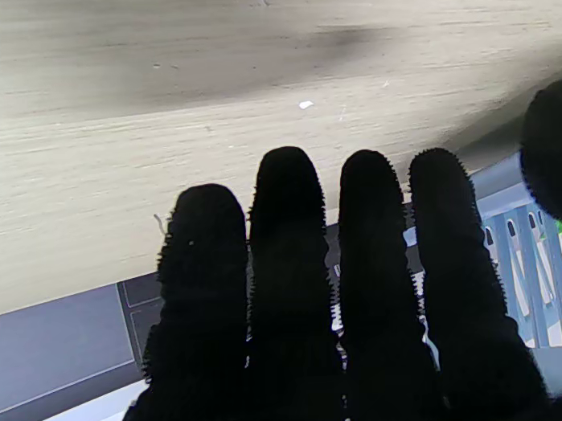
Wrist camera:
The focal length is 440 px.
in the picture how much farther away the point at (27,369) is than the point at (108,61)
[cm]
Answer: Depth difference is 40.9 centimetres.
Range to the point at (97,257)? [cm]
Answer: Estimated at 36.3 centimetres.
Is the point at (391,123) at less than 10 centimetres from the camera? Reply YES or NO.
Answer: NO
I'd like the distance from the camera to the point at (26,110). [cm]
Answer: About 14.7 centimetres from the camera.
